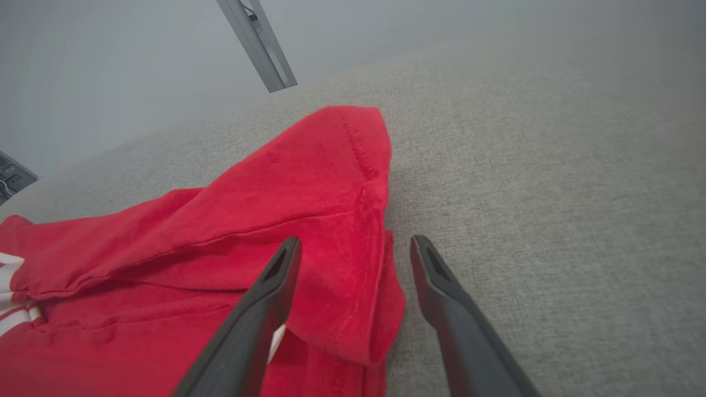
Would you say the point at column 90, row 194 or the point at column 511, row 232 is farther from the camera? Tell me briefly.
the point at column 90, row 194

More than 7 inches between the camera and the point at column 648, row 275? True or false?
false

Which one is deeper in the image, the point at column 58, row 199 or the point at column 433, row 59? Answer in a sentence.
The point at column 58, row 199 is the more distant one.

closer one? the point at column 192, row 66 / the point at column 317, row 103
Tell me briefly.
Closer: the point at column 317, row 103

what's the real distance the point at column 192, row 66 to the point at column 58, row 199
Report lengths in inches. Answer in a sentence.
That's roughly 16.1 inches.

